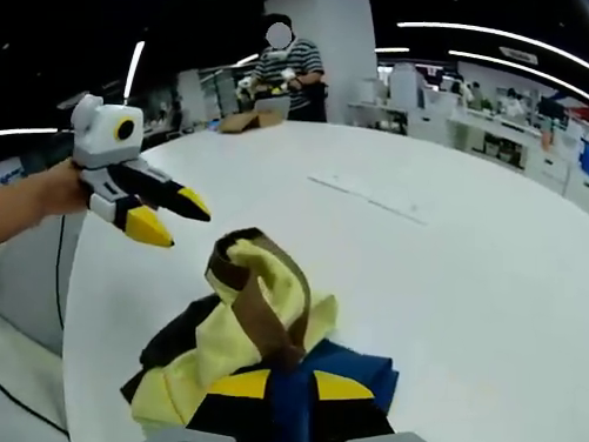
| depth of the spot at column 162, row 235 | 19.3 cm |
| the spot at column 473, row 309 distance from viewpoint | 21.4 cm |
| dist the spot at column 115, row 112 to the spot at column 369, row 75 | 318.2 cm |
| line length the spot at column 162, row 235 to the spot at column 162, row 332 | 8.8 cm |
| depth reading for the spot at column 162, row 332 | 18.6 cm |
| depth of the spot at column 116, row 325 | 24.0 cm |
